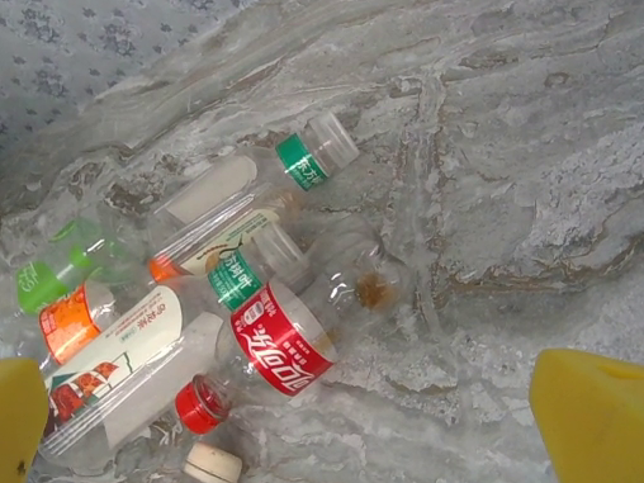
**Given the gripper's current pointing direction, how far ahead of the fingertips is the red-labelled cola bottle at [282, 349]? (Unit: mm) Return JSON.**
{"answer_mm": 135}

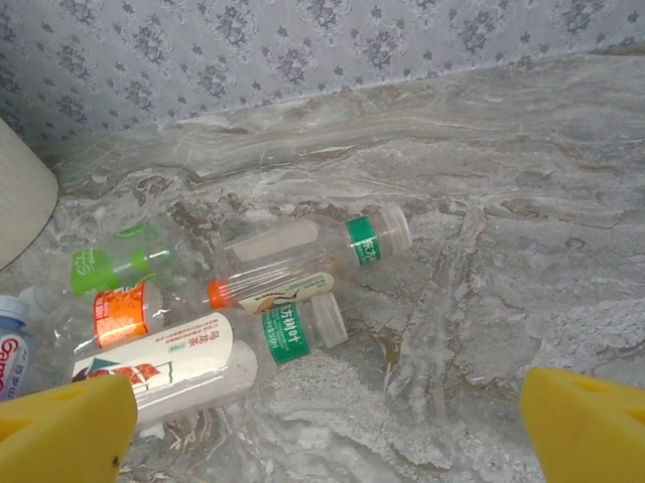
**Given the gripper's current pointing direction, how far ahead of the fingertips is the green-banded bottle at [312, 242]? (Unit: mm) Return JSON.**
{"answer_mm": 234}

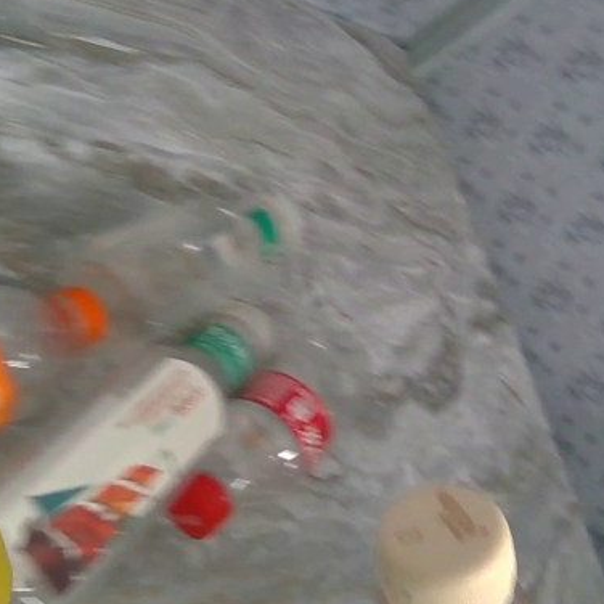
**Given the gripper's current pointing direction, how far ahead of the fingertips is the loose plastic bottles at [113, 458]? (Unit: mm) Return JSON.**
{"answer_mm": 136}

